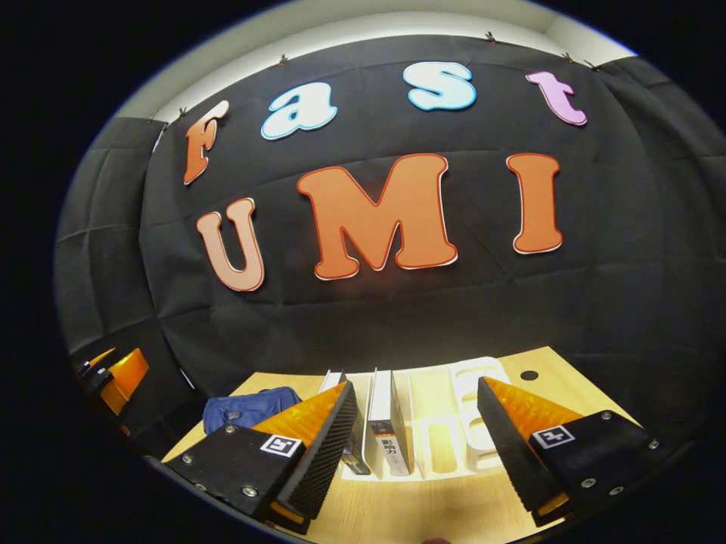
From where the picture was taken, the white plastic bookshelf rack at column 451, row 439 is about 37 cm away.
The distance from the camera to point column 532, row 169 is 44 cm.
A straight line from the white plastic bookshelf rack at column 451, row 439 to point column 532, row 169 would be 74 cm long.
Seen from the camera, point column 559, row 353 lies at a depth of 59 cm.
